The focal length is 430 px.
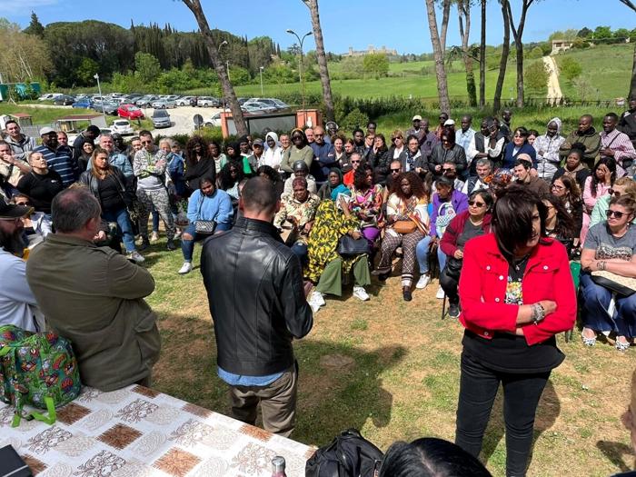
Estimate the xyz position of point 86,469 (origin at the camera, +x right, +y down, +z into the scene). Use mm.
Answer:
(-963, 961, 1775)

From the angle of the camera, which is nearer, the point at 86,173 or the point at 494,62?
the point at 86,173

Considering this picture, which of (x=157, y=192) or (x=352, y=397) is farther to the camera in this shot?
(x=157, y=192)

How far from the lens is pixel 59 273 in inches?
85.2

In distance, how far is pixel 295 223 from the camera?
5.89 meters

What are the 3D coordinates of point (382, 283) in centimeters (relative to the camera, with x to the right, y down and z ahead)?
(92, 64, 602)

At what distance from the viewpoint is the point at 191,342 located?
4.71m

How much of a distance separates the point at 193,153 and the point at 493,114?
62.7 ft

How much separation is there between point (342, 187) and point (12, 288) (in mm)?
4882

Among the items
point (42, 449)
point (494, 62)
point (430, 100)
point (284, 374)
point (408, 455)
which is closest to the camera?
point (408, 455)

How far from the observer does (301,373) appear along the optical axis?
13.3ft

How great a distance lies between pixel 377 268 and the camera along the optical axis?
6.06m

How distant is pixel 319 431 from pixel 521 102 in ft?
85.5

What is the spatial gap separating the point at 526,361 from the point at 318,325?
301cm

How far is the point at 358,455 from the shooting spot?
1.55 metres

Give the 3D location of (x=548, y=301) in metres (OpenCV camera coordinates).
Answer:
(1.15, 0.31, 2.13)

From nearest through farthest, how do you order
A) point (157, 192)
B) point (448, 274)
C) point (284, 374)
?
1. point (284, 374)
2. point (448, 274)
3. point (157, 192)

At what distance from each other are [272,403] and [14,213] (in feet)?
7.53

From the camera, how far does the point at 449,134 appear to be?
713cm

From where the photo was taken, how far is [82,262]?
7.07 ft

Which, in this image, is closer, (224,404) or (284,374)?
(284,374)

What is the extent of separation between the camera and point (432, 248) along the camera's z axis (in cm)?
577

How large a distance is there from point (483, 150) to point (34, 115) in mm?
51466
